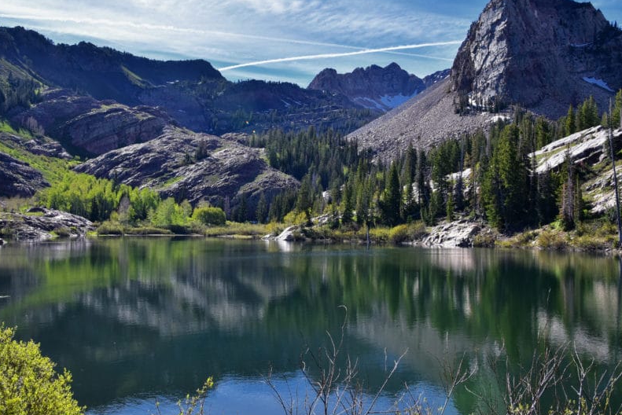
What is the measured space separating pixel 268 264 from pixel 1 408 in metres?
69.7

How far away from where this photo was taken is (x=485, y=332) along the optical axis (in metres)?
34.9

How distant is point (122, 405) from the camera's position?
76.2 ft

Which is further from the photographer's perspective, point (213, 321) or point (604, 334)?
point (213, 321)

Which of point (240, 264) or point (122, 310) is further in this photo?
point (240, 264)

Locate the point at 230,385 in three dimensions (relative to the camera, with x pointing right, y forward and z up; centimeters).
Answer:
(-417, 2605, -913)

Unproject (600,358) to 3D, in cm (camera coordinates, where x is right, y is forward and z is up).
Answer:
(1533, 2764, -802)

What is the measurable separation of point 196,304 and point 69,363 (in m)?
18.9

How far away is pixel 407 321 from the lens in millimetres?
39210

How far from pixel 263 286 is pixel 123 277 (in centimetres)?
1917

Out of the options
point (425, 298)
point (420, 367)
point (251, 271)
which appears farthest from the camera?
point (251, 271)

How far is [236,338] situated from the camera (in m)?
35.2

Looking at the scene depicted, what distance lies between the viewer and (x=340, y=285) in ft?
188

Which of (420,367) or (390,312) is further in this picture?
(390,312)

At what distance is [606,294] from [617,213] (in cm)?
4230

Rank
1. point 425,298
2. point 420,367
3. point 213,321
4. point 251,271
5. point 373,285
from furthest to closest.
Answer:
point 251,271
point 373,285
point 425,298
point 213,321
point 420,367

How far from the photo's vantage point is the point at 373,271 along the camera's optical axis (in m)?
69.4

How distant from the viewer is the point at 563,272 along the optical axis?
201 feet

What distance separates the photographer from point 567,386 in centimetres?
2305

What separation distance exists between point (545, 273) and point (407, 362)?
39.5 meters

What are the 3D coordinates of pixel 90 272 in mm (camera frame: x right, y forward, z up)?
(-29756, 67361, -8780)

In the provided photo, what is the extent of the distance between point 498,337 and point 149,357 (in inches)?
869

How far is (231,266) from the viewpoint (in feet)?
250
